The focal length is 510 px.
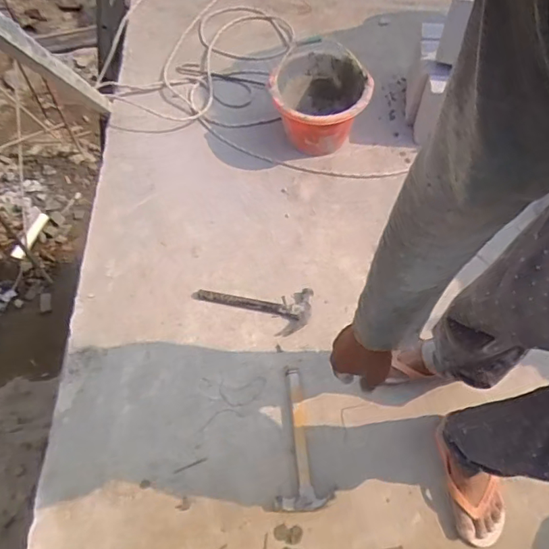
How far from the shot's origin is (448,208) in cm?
40.7

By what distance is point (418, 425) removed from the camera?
3.800ft

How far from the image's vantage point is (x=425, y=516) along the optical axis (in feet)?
3.458

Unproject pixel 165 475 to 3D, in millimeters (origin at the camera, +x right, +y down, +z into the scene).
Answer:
(-239, 439, 1113)

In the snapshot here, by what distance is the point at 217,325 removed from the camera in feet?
4.217

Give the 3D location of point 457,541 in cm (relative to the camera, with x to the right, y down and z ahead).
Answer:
(37.0, 54.0, 103.1)

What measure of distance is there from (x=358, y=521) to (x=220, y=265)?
706mm

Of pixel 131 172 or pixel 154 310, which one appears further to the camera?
pixel 131 172

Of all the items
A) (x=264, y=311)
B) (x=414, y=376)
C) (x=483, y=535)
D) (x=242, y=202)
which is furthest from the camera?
(x=242, y=202)

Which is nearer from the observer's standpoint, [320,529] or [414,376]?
[320,529]

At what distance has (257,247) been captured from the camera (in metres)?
1.419

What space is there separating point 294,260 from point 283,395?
375 mm

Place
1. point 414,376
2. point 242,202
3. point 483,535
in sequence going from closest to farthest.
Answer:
point 483,535
point 414,376
point 242,202

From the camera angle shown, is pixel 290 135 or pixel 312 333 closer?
pixel 312 333

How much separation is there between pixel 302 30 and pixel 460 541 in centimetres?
174.9

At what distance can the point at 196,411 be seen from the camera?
1183 mm

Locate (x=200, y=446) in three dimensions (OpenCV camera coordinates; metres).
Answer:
(-0.165, 0.384, 1.141)

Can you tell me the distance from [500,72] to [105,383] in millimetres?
1148

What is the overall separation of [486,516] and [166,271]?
0.952m

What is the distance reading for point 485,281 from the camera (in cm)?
71.0

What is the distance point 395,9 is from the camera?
6.802ft

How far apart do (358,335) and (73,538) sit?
82.5 centimetres

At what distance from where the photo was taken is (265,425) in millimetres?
1163
